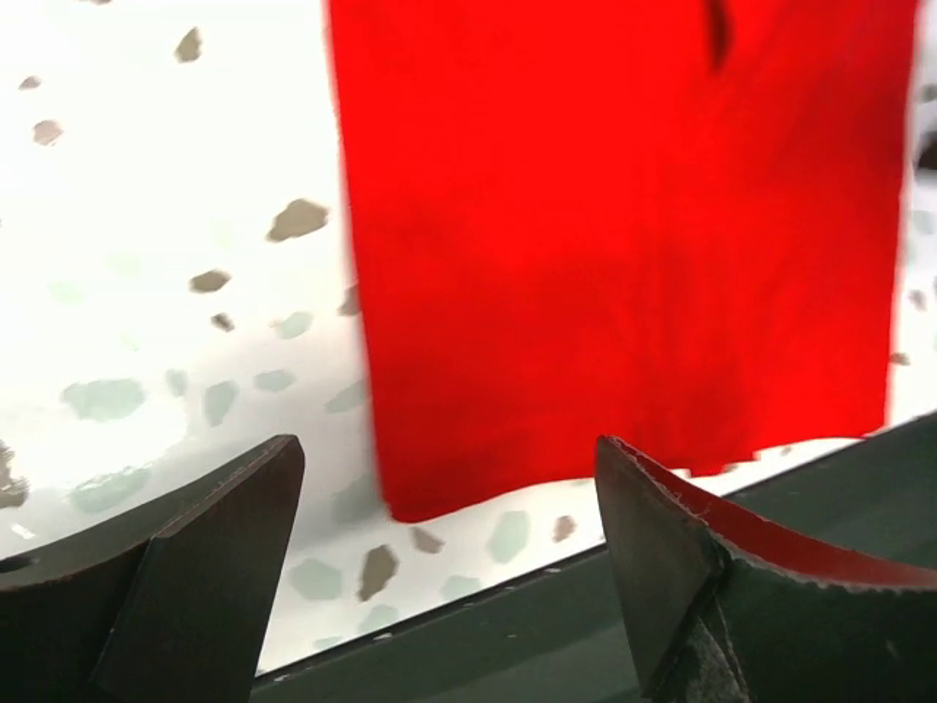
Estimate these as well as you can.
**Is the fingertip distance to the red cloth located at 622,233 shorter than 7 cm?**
No.

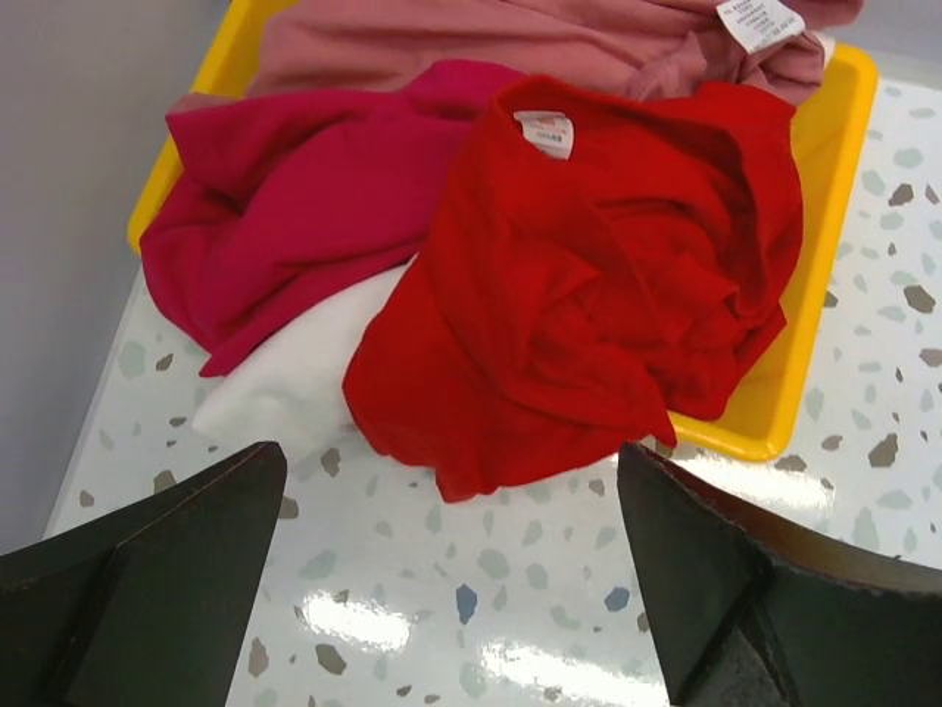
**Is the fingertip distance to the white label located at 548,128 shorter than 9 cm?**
No.

